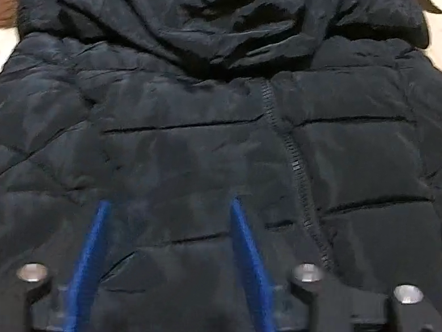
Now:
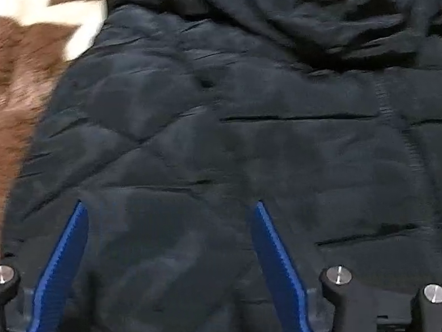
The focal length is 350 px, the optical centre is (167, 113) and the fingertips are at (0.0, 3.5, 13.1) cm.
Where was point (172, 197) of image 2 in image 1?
[52, 202]
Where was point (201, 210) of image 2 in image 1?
[78, 212]
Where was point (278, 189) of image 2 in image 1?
[150, 192]
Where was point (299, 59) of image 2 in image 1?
[186, 72]
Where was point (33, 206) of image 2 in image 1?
out of view
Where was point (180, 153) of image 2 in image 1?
[61, 163]
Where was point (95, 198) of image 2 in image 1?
out of view
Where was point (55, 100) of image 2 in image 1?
out of view
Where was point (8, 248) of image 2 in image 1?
out of view
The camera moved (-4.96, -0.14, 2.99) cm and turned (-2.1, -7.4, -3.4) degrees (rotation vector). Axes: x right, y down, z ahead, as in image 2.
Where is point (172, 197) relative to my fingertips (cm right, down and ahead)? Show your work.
Match in image 1: (52, 202)
Lens distortion: too large to triangulate
Depth ≈ 17.9 cm
Right of the camera = (x - centre x) × depth / focal length = (172 - 167) × 17.9 / 350 = 0.3 cm
Down from the camera = (y - centre y) × depth / focal length = (197 - 113) × 17.9 / 350 = 4.3 cm
From the fingertips = (right, down, depth) - fingertips = (0.3, 4.3, 17.9) - (0.0, 3.5, 13.1) = (0.3, 0.8, 4.8) cm
Between the fingers? no
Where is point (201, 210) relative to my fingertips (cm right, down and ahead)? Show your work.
Match in image 1: (78, 212)
Lens distortion: too large to triangulate
Depth ≈ 17.7 cm
Right of the camera = (x - centre x) × depth / focal length = (201 - 167) × 17.7 / 350 = 1.7 cm
Down from the camera = (y - centre y) × depth / focal length = (210 - 113) × 17.7 / 350 = 4.9 cm
From the fingertips = (right, down, depth) - fingertips = (1.7, 4.9, 17.7) - (0.0, 3.5, 13.1) = (1.7, 1.4, 4.6) cm
Between the fingers? no
